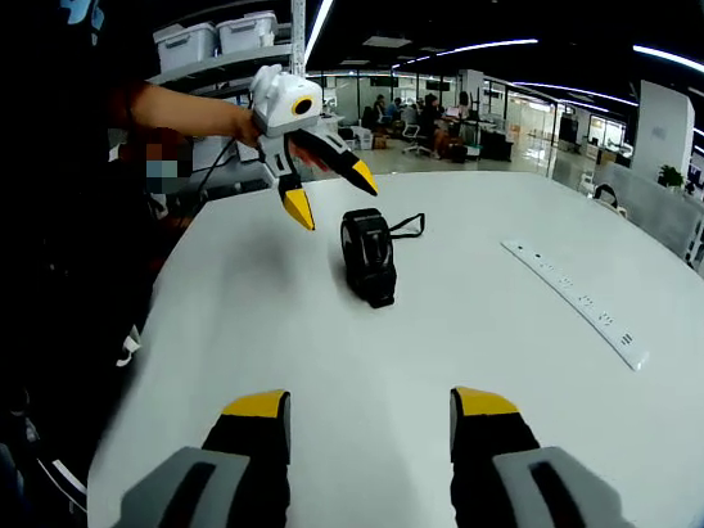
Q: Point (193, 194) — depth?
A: 42.0 in
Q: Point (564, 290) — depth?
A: 11.1 in
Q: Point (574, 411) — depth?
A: 5.9 in
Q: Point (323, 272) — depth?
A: 13.8 in
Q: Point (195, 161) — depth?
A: 47.2 in
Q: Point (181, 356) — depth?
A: 9.2 in
